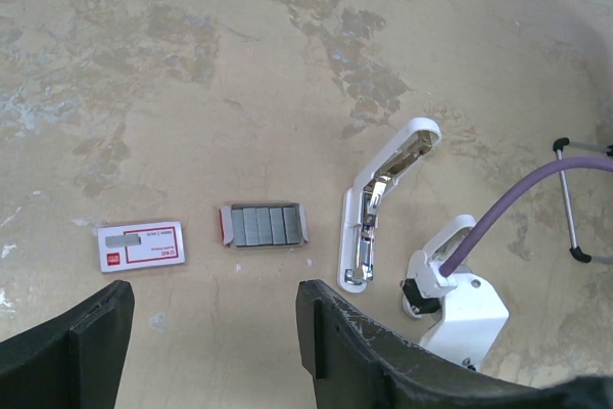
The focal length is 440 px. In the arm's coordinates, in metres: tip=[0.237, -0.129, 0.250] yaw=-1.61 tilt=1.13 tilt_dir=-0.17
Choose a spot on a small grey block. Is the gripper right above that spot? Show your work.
Small grey block: at (277, 222)
Where the gripper would land: (152, 320)
Error right in the image ≈ 0.109 m
Error up in the image ≈ 0.092 m
Image right, in the arm's axes = (cos(yaw), sin(yaw)) = (cos(-1.61), sin(-1.61)) = (-0.039, -0.999)
Image up, in the arm's axes = (-sin(yaw), cos(yaw)) = (0.999, -0.039)
Move = error right × image right + error up × image up = 0.109 × (-0.039, -0.999) + 0.092 × (0.999, -0.039) = (0.088, -0.112) m
Target = tip + move = (0.237, -0.129) + (0.088, -0.112) = (0.325, -0.241) m
Distance to move = √(0.088² + (-0.112)²) = 0.142 m
Lined up (within 0.02 m)? 0.142 ≥ 0.02, so no
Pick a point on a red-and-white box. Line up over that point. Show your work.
Red-and-white box: at (142, 244)
Where the gripper would land: (152, 320)
Error right in the image ≈ -0.013 m
Error up in the image ≈ 0.061 m
Image right, in the arm's axes = (cos(yaw), sin(yaw)) = (cos(-1.61), sin(-1.61)) = (-0.039, -0.999)
Image up, in the arm's axes = (-sin(yaw), cos(yaw)) = (0.999, -0.039)
Move = error right × image right + error up × image up = -0.013 × (-0.039, -0.999) + 0.061 × (0.999, -0.039) = (0.061, 0.011) m
Target = tip + move = (0.237, -0.129) + (0.061, 0.011) = (0.298, -0.118) m
Distance to move = √(0.061² + 0.011²) = 0.062 m
Lined up already (within 0.02 m)? 0.062 ≥ 0.02, so no
